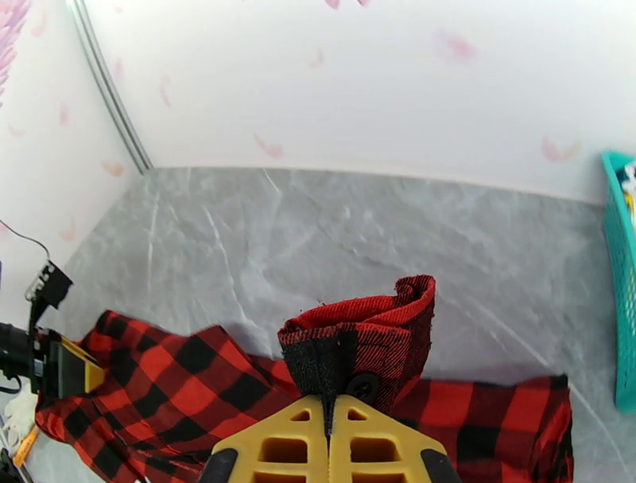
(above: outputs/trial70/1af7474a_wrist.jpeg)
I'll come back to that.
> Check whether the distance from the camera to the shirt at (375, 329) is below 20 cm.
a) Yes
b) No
a
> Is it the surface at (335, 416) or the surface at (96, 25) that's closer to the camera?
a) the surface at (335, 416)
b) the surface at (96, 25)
a
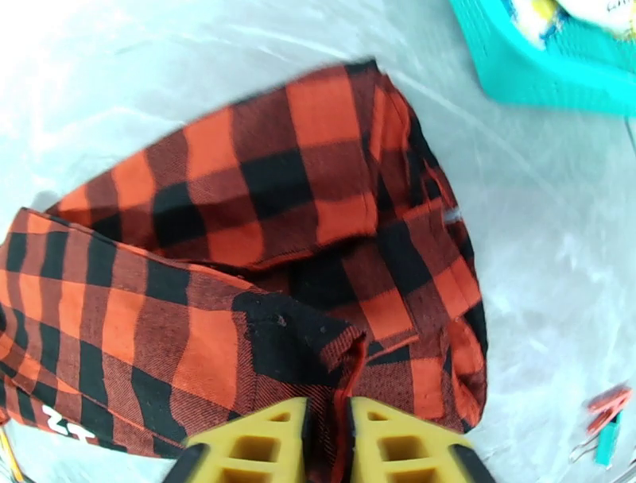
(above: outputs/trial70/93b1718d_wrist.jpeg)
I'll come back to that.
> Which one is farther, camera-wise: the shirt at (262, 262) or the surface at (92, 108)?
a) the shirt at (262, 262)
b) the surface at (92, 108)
b
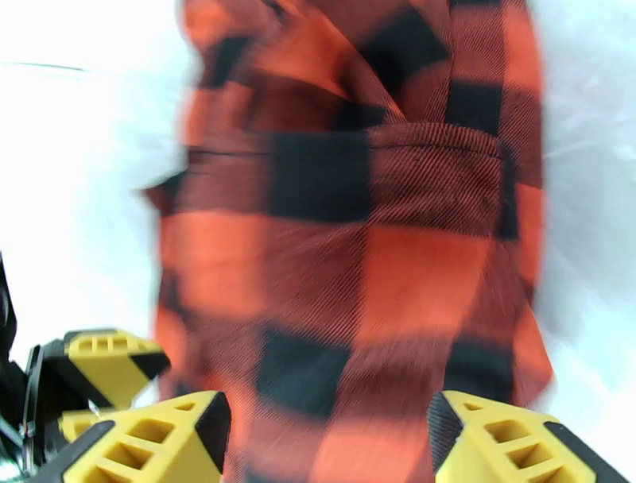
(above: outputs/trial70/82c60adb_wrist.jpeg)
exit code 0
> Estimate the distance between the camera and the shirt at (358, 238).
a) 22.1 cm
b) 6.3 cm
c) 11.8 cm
c
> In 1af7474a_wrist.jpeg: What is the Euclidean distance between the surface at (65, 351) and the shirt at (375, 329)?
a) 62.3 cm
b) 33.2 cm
b
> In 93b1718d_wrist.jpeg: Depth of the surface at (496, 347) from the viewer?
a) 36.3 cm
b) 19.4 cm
b
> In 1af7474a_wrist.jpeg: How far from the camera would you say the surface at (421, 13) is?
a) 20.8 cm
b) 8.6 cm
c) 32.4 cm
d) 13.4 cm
c
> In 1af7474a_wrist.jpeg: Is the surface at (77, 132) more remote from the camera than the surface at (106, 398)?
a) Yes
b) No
a
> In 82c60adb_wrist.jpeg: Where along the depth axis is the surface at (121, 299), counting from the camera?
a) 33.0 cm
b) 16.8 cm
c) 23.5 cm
a
